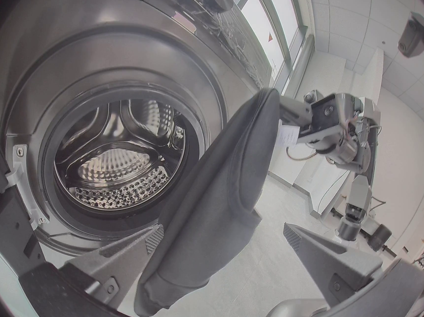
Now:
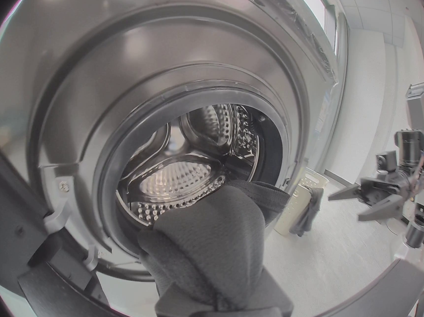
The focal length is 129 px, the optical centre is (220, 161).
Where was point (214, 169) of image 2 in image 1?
[152, 159]
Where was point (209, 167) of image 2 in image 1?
[148, 156]
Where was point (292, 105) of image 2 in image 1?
[209, 106]
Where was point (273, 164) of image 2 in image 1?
[194, 155]
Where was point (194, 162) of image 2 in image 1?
[133, 150]
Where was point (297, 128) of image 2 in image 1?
[215, 125]
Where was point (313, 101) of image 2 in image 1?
[235, 105]
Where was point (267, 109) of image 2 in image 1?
[179, 107]
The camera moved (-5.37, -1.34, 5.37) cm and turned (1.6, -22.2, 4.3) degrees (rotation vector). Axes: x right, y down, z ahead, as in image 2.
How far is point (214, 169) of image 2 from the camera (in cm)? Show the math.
Match in image 1: (152, 159)
Lens distortion: too large to triangulate
Depth by eye ≈ 56.5 cm
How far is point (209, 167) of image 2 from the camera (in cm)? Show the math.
Match in image 1: (148, 156)
Lens distortion: too large to triangulate
Depth by eye ≈ 54.4 cm
